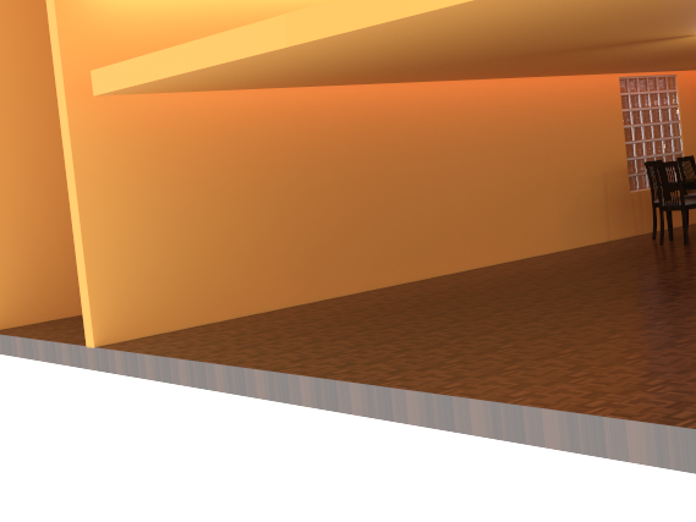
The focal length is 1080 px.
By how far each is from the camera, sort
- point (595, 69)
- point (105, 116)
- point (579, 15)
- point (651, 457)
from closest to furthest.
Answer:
point (651, 457) < point (579, 15) < point (105, 116) < point (595, 69)

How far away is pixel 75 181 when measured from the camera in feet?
24.8

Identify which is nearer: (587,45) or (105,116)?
(587,45)

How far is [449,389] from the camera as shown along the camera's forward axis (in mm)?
5060

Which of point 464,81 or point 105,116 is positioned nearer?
point 105,116

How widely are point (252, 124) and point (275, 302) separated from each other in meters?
1.42

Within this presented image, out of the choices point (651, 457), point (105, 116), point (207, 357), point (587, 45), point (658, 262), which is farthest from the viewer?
point (658, 262)

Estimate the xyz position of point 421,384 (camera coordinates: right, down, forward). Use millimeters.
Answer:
(353, 592, 5236)

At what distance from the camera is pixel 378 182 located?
932 centimetres

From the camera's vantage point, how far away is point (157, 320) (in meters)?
7.98

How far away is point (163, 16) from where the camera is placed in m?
7.99

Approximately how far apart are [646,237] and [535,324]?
16.8 feet

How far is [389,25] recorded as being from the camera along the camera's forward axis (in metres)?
5.02

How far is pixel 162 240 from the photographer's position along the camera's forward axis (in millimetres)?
8000

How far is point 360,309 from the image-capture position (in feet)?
26.6

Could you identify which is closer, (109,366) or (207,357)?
(207,357)

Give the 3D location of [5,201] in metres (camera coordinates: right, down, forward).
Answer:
(-2.93, -0.51, 9.33)

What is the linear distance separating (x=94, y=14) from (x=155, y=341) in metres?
2.35

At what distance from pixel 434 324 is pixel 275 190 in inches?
86.7

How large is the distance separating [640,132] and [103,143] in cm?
639

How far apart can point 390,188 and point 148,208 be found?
2.36 metres

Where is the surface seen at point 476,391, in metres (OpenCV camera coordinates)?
(0.58, 0.59, 4.95)

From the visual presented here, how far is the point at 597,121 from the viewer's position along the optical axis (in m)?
11.2
